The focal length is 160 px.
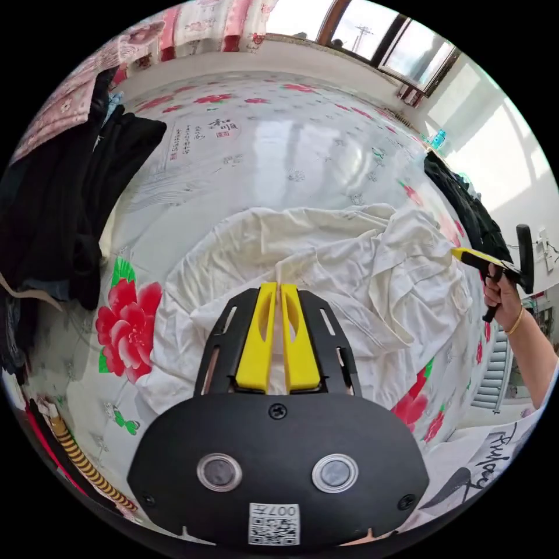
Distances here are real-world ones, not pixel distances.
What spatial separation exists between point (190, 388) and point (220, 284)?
4.75 inches

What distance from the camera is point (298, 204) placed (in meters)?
0.226

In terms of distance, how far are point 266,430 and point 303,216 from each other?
8.57 inches

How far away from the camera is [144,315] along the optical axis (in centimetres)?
15.2

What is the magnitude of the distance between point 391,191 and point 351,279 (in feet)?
0.881

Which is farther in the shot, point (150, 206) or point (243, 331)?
point (150, 206)

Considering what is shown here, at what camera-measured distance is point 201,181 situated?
21.3 cm

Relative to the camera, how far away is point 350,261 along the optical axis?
215 millimetres

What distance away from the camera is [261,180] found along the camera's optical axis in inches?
9.05

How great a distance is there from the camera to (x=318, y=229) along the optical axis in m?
0.216

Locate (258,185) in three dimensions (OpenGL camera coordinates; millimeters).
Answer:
(-35, 153, -226)

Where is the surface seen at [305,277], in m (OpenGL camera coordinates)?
(0.030, 0.008, -0.199)

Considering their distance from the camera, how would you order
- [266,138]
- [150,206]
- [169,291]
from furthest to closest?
[266,138], [150,206], [169,291]

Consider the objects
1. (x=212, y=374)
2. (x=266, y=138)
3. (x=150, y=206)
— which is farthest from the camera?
(x=266, y=138)

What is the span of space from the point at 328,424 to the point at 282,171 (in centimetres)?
31.4

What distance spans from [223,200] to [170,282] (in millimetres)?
137

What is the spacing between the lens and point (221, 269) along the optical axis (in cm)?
17.5

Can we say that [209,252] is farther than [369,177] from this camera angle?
No

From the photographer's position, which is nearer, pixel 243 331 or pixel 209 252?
pixel 243 331

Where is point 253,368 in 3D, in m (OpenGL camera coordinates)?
(-0.012, -0.037, -0.065)

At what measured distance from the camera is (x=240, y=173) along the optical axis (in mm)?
229

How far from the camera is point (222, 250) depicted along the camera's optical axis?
0.174 meters

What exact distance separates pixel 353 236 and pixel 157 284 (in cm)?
27.6
